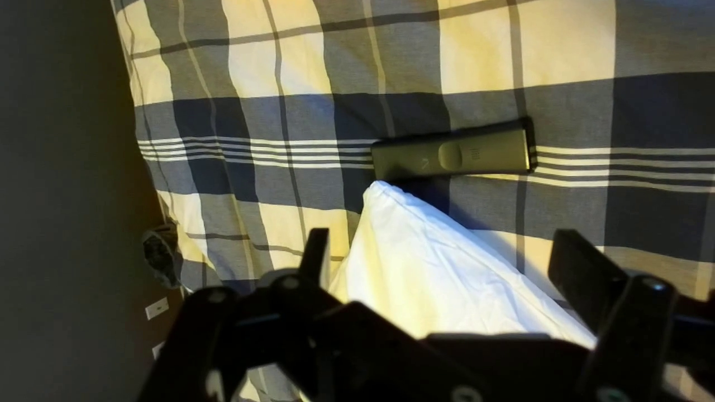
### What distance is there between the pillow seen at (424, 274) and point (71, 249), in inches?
approx. 69.6 inches

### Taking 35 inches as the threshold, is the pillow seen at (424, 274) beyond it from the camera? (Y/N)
N

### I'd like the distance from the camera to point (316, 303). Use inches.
approx. 4.2 inches

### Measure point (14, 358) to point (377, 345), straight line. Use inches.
approx. 81.1 inches

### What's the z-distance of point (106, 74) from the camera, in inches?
approx. 66.9 inches

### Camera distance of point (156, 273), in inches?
approx. 74.0 inches

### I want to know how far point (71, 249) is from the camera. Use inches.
approx. 66.2 inches

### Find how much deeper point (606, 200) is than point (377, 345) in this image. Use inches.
approx. 11.8 inches

